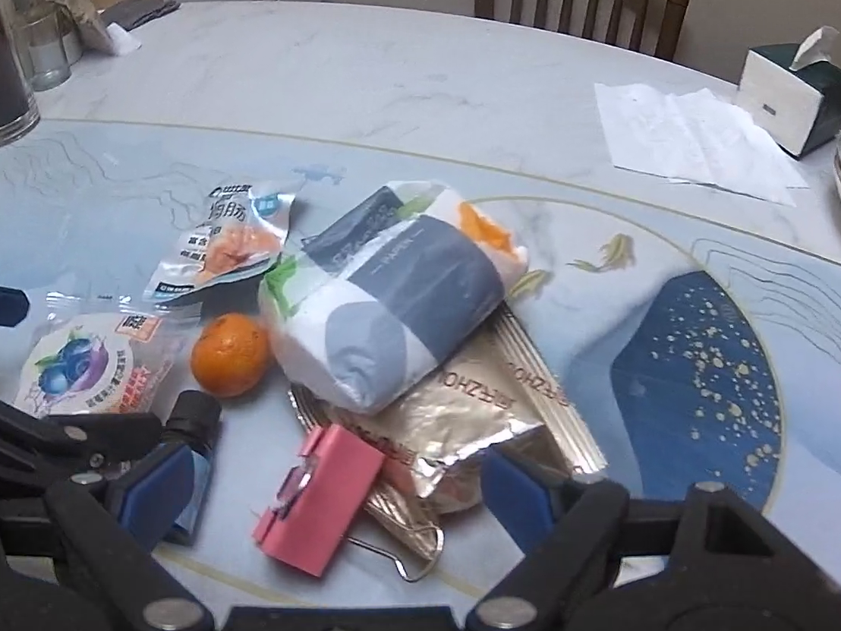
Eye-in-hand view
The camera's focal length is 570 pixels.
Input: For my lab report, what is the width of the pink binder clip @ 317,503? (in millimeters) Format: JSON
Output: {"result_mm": 28}
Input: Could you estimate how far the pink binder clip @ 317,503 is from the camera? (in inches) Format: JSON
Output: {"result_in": 7.1}
